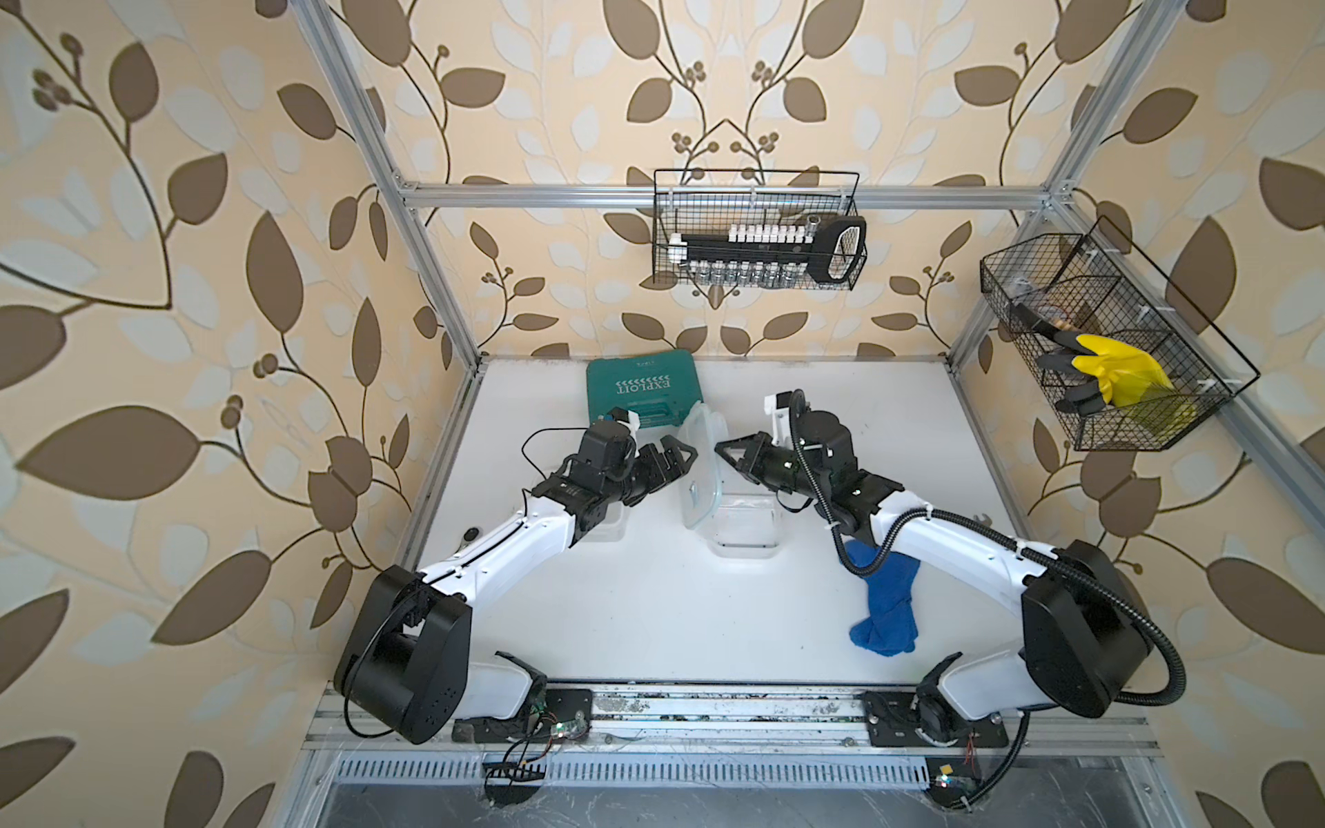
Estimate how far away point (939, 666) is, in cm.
69.7
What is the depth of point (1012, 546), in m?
0.493
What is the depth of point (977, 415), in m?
1.182
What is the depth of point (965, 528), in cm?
52.5
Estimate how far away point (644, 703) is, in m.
0.766
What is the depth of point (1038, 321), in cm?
74.2
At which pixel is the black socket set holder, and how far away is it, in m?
(751, 257), 0.866 m
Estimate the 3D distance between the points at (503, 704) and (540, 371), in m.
0.768
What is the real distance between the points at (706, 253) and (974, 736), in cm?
84.2
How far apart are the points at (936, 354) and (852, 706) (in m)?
0.858
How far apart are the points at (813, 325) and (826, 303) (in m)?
0.065
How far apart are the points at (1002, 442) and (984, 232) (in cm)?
45.3
